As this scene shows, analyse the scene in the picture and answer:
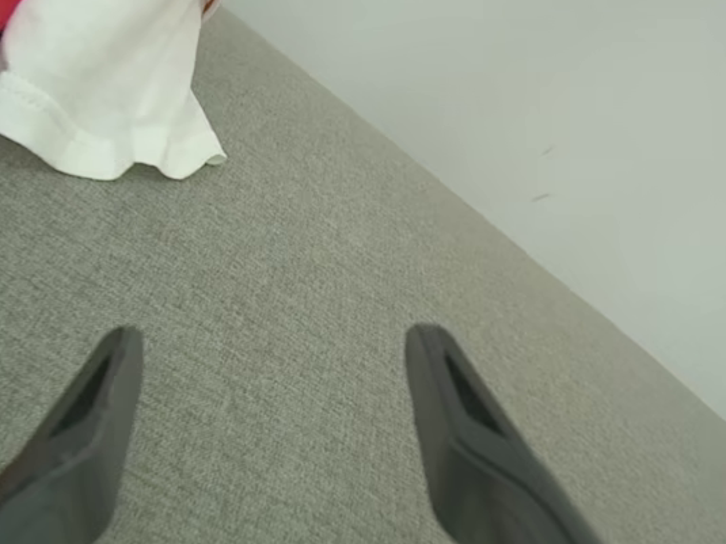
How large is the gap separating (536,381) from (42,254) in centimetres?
23.7

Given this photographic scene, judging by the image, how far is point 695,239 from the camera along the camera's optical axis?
0.676 meters

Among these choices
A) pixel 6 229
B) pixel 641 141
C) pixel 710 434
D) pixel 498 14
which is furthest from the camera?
pixel 641 141

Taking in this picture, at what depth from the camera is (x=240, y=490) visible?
0.177m

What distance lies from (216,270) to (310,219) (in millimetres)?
69

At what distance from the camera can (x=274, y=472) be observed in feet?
0.616

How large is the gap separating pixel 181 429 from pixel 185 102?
0.429ft

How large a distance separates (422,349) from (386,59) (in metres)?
0.517

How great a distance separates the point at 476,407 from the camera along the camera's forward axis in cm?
8.8

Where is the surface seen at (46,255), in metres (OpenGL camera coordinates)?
(-0.088, 0.005, -0.175)

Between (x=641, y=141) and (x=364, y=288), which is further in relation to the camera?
(x=641, y=141)

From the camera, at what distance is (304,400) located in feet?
0.692

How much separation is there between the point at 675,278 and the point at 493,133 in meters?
0.246

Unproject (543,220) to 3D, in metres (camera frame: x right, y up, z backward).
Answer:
(0.168, 0.049, -0.665)

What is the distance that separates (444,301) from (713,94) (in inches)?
16.09

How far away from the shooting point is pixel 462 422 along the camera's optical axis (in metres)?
0.083

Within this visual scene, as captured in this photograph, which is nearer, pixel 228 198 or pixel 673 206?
pixel 228 198

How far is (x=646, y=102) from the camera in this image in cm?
60.0

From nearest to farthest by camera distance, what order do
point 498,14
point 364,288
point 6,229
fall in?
1. point 6,229
2. point 364,288
3. point 498,14

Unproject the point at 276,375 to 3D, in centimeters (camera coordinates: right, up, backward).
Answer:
(-2.8, -3.3, -20.9)

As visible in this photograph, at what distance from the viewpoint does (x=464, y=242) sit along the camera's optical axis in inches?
15.45

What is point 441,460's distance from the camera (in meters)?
0.084

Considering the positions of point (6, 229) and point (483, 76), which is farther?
point (483, 76)
